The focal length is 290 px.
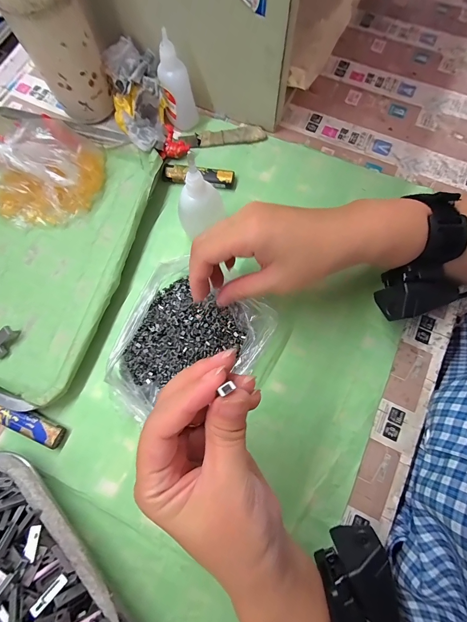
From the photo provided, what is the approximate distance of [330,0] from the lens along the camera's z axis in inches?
15.42

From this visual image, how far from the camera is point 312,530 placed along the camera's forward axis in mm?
235

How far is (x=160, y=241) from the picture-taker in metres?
0.31

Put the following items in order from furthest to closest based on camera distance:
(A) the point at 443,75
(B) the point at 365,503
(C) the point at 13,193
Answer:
(A) the point at 443,75, (C) the point at 13,193, (B) the point at 365,503

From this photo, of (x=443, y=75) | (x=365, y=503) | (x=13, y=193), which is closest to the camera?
(x=365, y=503)

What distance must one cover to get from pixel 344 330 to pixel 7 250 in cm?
36.3

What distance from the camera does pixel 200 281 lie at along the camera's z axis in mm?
217

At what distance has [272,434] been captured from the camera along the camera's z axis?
257 millimetres

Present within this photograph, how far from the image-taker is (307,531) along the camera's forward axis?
0.23 m

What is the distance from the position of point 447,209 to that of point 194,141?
268 millimetres

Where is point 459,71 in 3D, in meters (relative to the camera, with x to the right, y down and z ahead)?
(0.273, -0.288, 0.355)

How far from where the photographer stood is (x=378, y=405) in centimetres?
25.9

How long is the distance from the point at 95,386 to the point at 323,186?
0.32 m

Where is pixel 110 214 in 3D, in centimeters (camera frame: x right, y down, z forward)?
(-13.4, -10.6, 32.2)

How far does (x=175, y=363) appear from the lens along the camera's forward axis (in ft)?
0.84

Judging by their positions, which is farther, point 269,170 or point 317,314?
point 269,170

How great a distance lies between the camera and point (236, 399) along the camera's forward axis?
13.2 centimetres

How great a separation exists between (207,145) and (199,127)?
0.092 feet

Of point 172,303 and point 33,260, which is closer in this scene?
point 172,303

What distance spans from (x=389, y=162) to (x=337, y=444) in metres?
0.31

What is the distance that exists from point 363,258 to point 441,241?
0.06 m

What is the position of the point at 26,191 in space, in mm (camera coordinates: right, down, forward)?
(-215, -124, 306)
